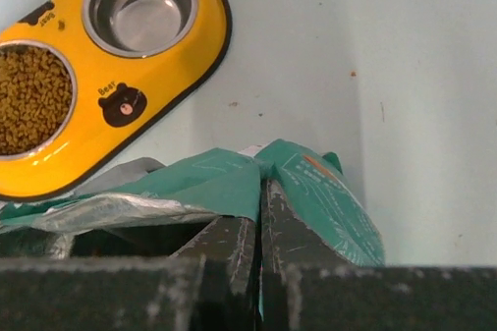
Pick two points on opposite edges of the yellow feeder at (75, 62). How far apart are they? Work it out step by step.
Real span ≈ 18.8 cm
Opposite edges: (38, 9), (131, 142)
Span in the image = √((131 - 38)² + (142 - 9)²) = 162 px
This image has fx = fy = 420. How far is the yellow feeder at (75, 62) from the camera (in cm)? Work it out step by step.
Depth = focal length × real span / span in the image = 420 × 18.8 / 162 = 48.7 cm
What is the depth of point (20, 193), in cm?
46.7
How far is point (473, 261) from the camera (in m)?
0.467
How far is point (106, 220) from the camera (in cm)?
12.7
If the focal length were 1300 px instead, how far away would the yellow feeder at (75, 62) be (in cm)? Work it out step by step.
Depth = focal length × real span / span in the image = 1300 × 18.8 / 162 = 150.9 cm
